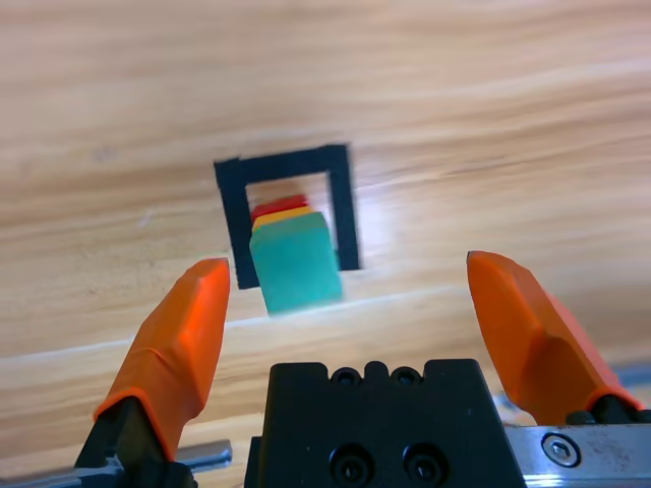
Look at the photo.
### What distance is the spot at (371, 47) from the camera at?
Depth: 29.2 cm.

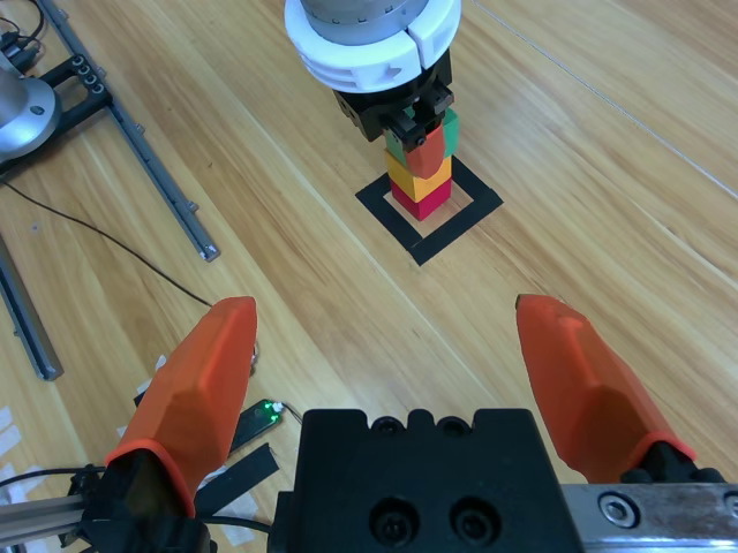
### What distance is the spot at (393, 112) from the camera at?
Depth: 27.2 cm.

